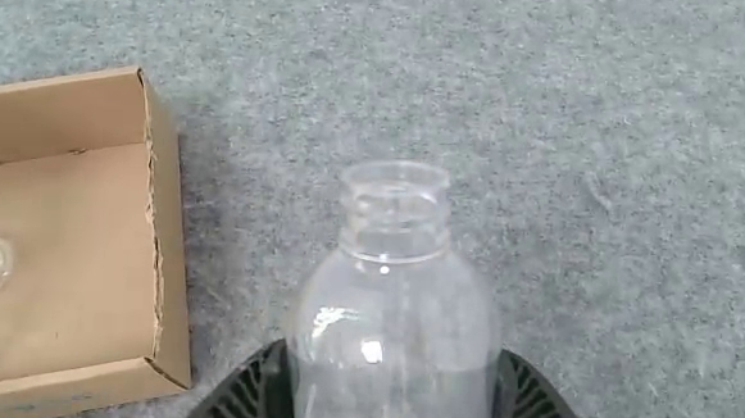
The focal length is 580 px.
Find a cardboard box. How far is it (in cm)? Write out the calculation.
Pixel: (86, 325)
Opposite edges: (66, 77), (86, 410)
Span in pixels = √((86 − 66)² + (410 − 77)²) = 334 px
Actual span ≈ 16.1 cm
Distance = focal length × actual span / span in pixels = 580 × 16.1 / 334 = 28.0 cm
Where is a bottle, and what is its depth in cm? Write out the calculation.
Pixel: (394, 341)
Opposite edges: (292, 369), (493, 369)
Span in pixels = 493 − 292 = 201 px
Actual span ≈ 4.5 cm
Distance = focal length × actual span / span in pixels = 580 × 4.5 / 201 = 13.0 cm
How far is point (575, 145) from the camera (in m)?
0.318
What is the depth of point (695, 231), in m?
0.294
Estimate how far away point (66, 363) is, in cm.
28.3
